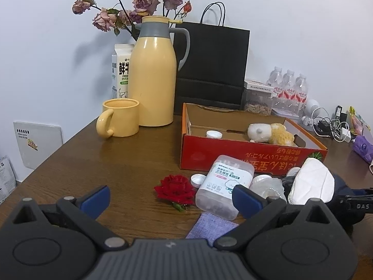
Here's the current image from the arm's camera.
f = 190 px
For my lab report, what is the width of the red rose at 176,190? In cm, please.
I'd estimate 5.3 centimetres.
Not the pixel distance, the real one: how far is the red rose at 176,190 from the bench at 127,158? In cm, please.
Roughly 15.8 centimetres in a straight line.
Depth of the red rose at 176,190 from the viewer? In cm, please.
Looks like 25.3 centimetres.
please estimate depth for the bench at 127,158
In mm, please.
Somewhere near 376 millimetres.
